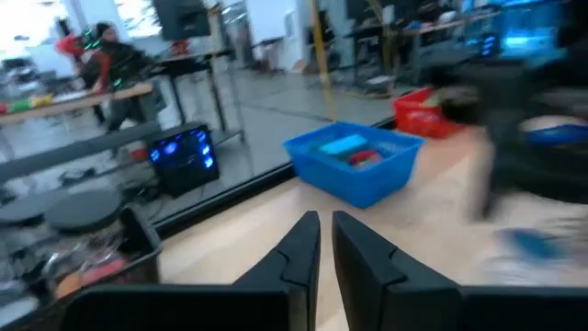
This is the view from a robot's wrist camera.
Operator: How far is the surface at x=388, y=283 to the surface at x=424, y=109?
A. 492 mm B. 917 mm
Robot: A. 492 mm
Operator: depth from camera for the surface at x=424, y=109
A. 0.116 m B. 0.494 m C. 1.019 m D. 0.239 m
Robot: B. 0.494 m
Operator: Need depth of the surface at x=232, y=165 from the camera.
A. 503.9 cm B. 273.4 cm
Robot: B. 273.4 cm
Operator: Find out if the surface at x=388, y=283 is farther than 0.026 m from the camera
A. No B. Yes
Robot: B. Yes
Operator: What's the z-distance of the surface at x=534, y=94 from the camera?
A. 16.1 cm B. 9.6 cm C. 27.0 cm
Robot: A. 16.1 cm
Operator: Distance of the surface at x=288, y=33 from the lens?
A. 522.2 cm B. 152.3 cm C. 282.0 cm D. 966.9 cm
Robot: A. 522.2 cm
